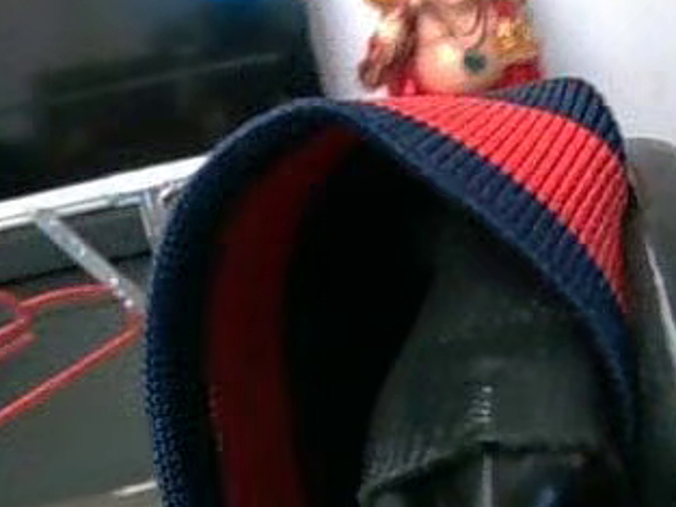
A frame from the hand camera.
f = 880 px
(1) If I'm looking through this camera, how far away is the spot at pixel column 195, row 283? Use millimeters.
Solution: 83 millimeters
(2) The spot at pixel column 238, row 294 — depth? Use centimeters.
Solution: 8.6 centimeters
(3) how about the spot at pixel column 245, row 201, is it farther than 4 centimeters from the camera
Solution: yes
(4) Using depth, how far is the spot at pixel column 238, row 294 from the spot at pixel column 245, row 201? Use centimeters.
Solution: 1.0 centimeters
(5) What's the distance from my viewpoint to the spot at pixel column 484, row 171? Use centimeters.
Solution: 6.2 centimeters
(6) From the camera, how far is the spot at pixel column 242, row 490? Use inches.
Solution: 3.5 inches
